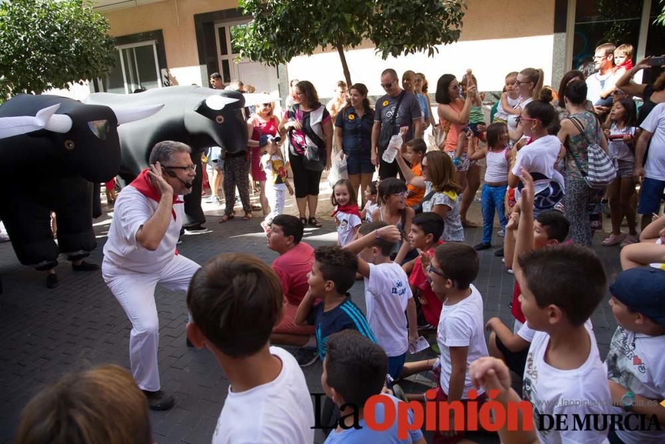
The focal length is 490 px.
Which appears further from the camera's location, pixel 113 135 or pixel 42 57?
pixel 42 57

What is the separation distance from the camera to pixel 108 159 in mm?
4887

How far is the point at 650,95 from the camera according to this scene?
5016 mm

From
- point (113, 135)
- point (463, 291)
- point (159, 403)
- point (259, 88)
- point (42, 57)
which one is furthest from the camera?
point (259, 88)

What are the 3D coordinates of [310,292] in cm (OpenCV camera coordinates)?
(-13, 43, 301)

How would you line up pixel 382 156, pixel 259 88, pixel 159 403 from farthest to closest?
1. pixel 259 88
2. pixel 382 156
3. pixel 159 403

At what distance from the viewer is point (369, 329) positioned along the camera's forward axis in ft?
9.30

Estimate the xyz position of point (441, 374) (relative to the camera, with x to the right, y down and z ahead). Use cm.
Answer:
(62, 87, 278)

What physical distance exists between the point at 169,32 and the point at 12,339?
10021 mm

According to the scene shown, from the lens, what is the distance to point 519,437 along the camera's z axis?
1452 millimetres

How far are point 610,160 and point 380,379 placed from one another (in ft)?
11.9

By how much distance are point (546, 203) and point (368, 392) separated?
2.87 m

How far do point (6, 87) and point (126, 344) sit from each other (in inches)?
233

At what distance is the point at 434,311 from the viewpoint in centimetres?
366

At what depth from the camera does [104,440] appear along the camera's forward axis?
1040mm

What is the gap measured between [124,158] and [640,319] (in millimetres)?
5827

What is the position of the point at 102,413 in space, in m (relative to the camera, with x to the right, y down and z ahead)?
(-0.50, 0.41, 1.06)

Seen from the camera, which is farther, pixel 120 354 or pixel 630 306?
pixel 120 354

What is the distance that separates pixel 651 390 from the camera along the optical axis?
2133 millimetres

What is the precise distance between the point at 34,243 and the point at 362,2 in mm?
4409

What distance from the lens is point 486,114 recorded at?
944 cm

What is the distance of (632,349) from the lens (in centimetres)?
221

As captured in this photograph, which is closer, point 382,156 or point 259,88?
point 382,156
